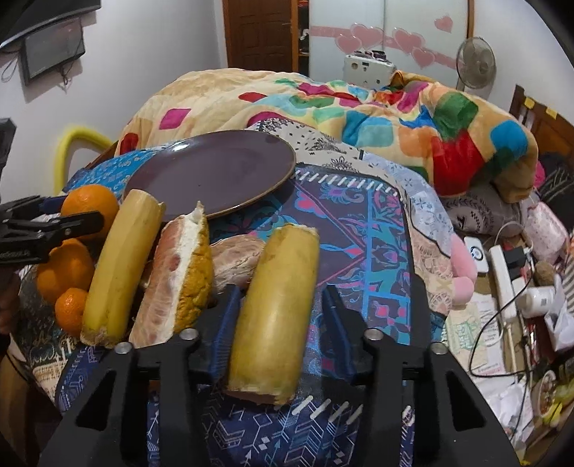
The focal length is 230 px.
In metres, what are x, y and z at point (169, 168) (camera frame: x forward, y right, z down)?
(0.252, -0.148, -0.083)

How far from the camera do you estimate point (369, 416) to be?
4.2 cm

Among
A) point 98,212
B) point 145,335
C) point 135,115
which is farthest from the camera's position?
point 135,115

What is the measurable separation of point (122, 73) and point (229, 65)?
1574 mm

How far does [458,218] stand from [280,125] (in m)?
0.454

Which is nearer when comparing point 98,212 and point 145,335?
point 145,335

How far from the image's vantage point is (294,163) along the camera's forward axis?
216mm

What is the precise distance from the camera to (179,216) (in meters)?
0.141

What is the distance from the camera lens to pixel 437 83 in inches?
19.09

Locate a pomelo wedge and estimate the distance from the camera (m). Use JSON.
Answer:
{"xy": [179, 272], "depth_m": 0.100}

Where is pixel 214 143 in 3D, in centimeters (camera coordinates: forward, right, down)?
(28.4, -9.9, -12.4)

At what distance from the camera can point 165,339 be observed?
8.5 centimetres

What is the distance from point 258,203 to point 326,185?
7.3cm

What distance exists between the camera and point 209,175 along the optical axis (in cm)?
23.7

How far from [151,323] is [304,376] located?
0.283 ft

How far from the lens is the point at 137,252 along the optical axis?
121mm

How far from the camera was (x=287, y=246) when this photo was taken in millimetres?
128

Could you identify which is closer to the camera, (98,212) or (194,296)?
(194,296)
